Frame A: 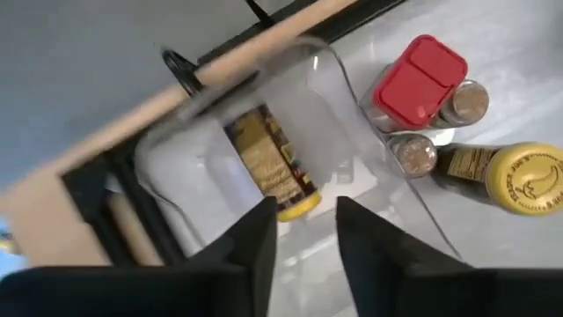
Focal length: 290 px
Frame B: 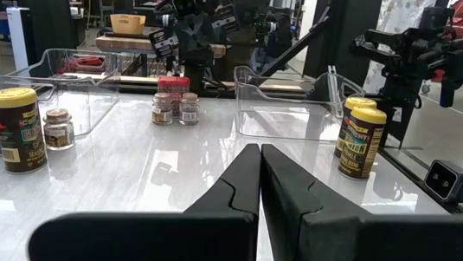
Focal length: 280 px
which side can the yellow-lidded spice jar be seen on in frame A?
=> right
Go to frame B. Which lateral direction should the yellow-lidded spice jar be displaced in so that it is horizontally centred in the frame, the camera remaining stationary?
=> right
